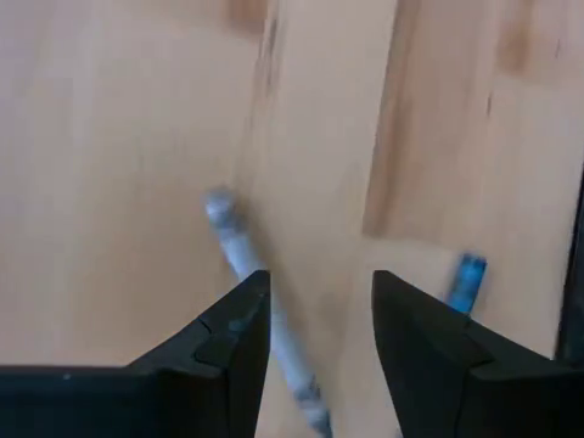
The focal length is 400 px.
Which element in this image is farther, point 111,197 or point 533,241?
point 533,241

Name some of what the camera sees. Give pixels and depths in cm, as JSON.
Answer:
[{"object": "blue crayon", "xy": [466, 282], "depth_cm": 14.0}, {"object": "grey crayon", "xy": [243, 257], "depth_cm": 12.2}]

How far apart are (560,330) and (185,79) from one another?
172 millimetres

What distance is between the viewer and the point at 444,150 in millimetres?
142

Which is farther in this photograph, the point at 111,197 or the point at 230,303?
the point at 111,197

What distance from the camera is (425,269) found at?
5.58 inches

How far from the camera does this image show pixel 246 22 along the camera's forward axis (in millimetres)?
121

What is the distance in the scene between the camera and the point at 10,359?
107mm

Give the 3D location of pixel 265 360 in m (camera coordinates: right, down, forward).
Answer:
(-0.006, 0.034, 0.093)

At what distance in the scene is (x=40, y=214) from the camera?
108 millimetres

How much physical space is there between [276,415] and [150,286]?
0.06m

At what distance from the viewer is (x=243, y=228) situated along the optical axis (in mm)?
123

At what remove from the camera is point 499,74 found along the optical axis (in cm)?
14.7

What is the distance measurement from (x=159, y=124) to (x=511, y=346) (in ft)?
0.34

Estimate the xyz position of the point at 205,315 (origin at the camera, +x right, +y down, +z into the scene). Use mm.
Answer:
(-17, 18, 75)

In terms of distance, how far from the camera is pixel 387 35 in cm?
13.4

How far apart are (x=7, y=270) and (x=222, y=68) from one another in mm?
83
